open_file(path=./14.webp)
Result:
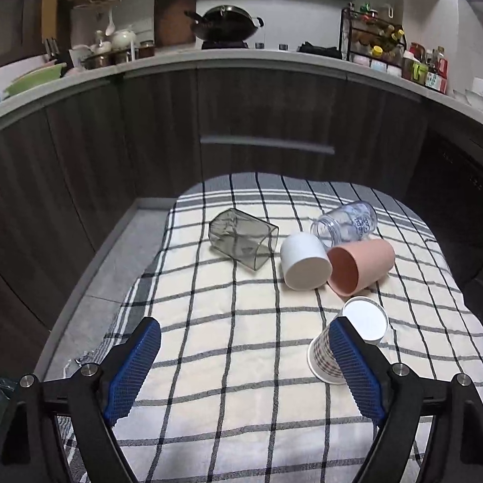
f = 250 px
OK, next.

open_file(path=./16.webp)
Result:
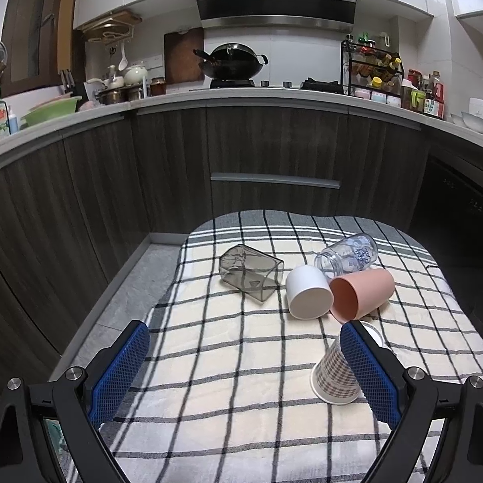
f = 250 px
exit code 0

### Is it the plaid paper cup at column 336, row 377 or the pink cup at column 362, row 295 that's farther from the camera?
Comparing the pink cup at column 362, row 295 and the plaid paper cup at column 336, row 377, the more distant object is the pink cup.

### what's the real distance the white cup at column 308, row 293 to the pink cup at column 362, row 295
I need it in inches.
The distance of the white cup at column 308, row 293 from the pink cup at column 362, row 295 is about 3.1 in.

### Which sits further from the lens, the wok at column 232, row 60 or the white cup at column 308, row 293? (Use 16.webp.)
For the white cup at column 308, row 293 versus the wok at column 232, row 60, the deeper object is the wok.

